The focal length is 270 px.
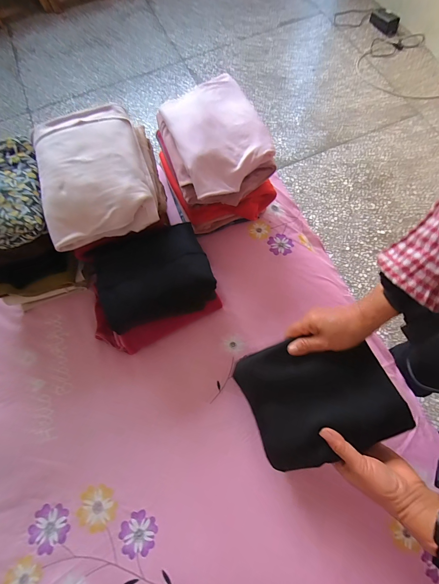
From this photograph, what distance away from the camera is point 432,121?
137.8 cm

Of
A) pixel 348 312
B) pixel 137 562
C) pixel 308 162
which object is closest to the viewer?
pixel 348 312

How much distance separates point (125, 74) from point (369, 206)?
4.958ft

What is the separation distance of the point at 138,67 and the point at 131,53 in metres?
0.109

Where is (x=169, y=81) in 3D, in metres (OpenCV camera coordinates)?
(-0.280, -1.183, 1.514)

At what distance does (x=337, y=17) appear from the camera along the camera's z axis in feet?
5.324

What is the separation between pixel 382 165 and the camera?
1.306m

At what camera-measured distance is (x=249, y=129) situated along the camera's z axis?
1.594 feet

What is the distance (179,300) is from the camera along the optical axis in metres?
0.479

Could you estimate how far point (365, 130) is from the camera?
137.8 cm

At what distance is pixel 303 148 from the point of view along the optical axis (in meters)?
1.370

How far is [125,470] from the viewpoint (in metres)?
0.490

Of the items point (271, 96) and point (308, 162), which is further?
point (271, 96)

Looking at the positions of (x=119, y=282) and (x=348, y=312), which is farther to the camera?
(x=119, y=282)

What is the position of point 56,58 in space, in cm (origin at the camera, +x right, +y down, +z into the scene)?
(-93.0, -133.9, 154.2)

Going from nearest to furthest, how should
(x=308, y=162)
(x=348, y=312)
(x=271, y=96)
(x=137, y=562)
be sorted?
1. (x=348, y=312)
2. (x=137, y=562)
3. (x=308, y=162)
4. (x=271, y=96)

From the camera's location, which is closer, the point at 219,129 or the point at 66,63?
the point at 219,129

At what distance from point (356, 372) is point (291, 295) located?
0.227 metres

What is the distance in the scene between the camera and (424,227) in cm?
33.2

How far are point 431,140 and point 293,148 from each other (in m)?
0.675

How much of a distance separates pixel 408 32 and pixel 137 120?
1.566 m

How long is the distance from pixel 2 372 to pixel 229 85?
732 millimetres

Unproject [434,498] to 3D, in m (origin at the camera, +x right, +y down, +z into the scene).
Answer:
(0.251, 0.242, 0.316)
